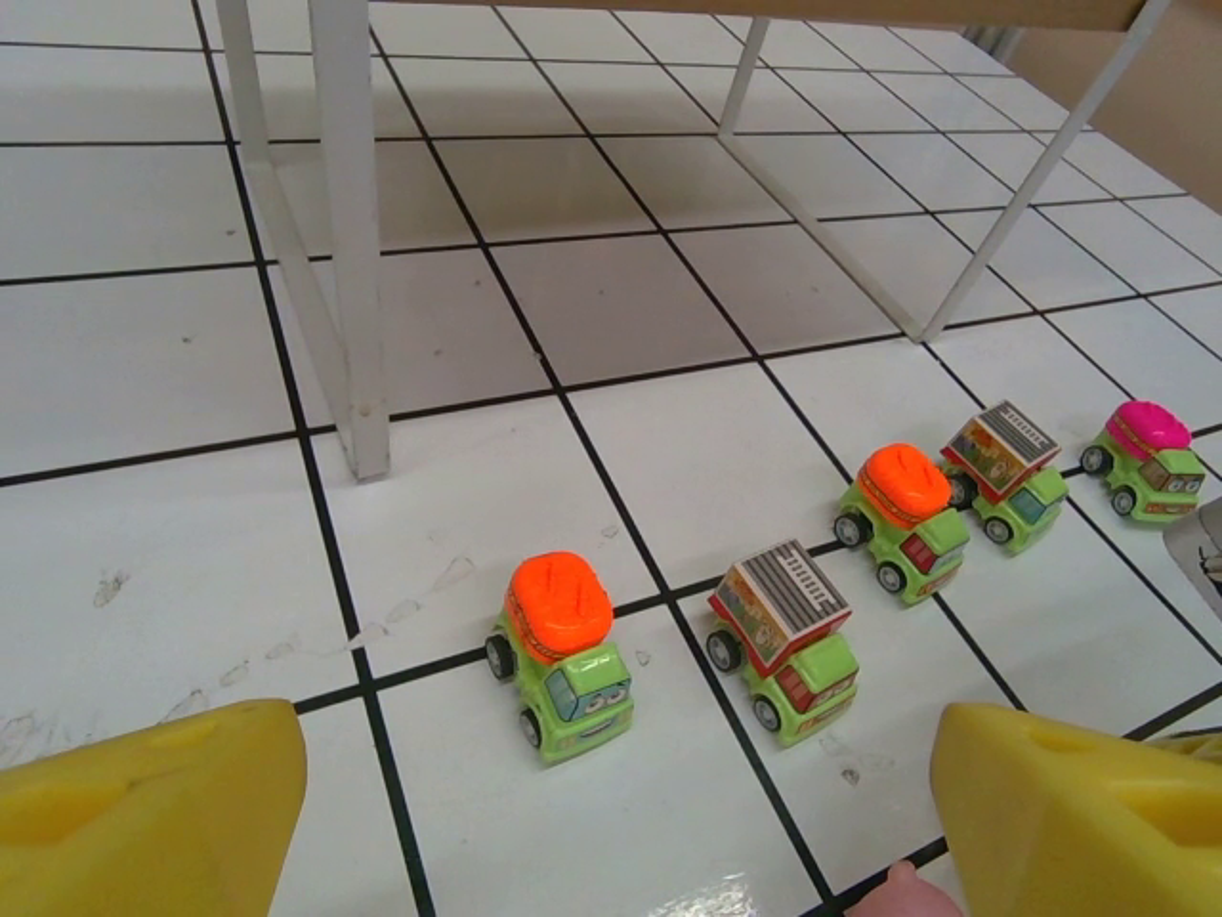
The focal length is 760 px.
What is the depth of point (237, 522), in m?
0.241
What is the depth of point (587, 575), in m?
0.214
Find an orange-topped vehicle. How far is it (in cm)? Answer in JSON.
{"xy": [898, 511], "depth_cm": 26.5}
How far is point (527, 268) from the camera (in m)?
0.358
